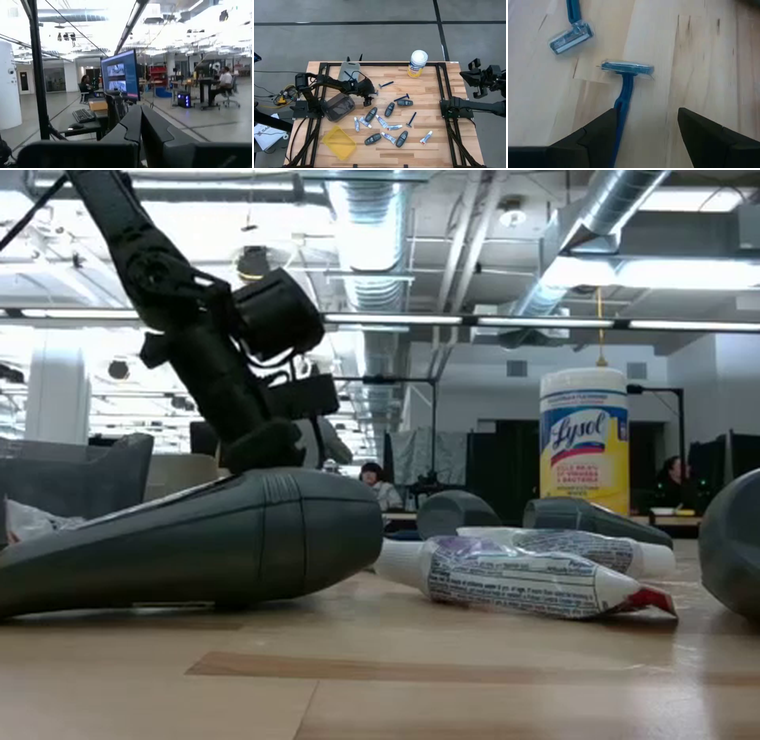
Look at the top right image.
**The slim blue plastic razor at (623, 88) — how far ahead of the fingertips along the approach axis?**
About 1.8 cm along the axis.

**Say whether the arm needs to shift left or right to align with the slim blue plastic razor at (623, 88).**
Pretty sure it's left.

